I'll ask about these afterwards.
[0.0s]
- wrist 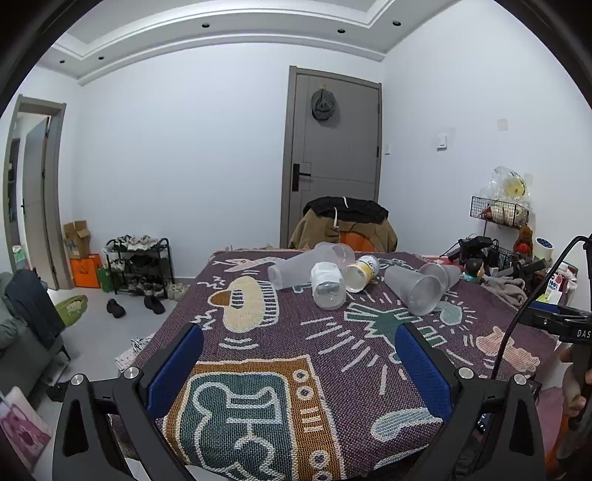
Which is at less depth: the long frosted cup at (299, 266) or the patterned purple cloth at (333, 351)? The patterned purple cloth is closest.
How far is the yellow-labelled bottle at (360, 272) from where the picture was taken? That's 48.0 centimetres.
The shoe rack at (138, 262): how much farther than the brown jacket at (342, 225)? Around 33.1 centimetres, I think.
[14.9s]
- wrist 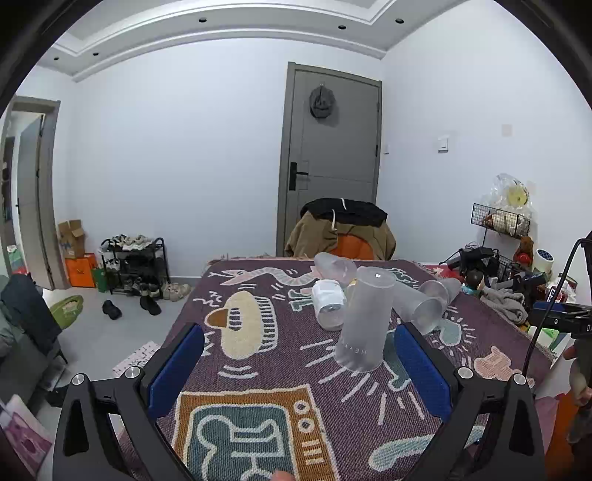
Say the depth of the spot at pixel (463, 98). That's 78.8 centimetres.
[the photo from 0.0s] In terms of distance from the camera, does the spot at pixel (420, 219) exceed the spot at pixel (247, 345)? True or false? true
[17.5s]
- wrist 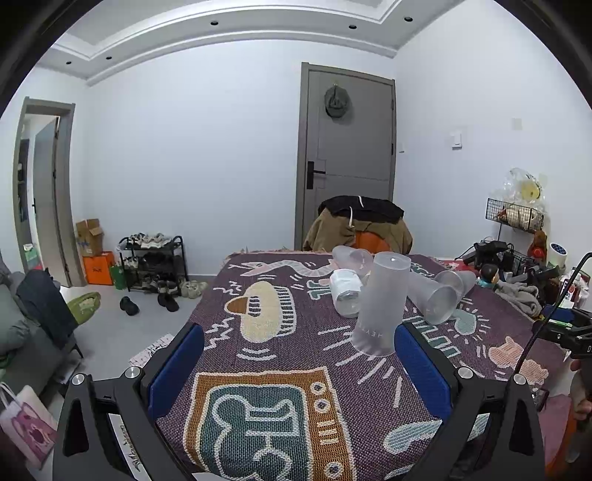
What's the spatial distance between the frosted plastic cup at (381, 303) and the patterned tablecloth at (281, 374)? Estimated: 17.0 centimetres.
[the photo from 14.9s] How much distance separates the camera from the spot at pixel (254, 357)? Approximately 33.2 centimetres.
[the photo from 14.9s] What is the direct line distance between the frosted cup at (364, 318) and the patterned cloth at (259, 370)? Roughly 17.2 centimetres in a straight line.
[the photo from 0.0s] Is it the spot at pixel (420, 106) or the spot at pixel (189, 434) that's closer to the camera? The spot at pixel (189, 434), it seems.
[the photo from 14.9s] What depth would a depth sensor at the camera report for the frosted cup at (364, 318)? It's 29.5 centimetres away.
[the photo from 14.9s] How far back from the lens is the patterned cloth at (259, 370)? It's roughly 30.7 centimetres from the lens.
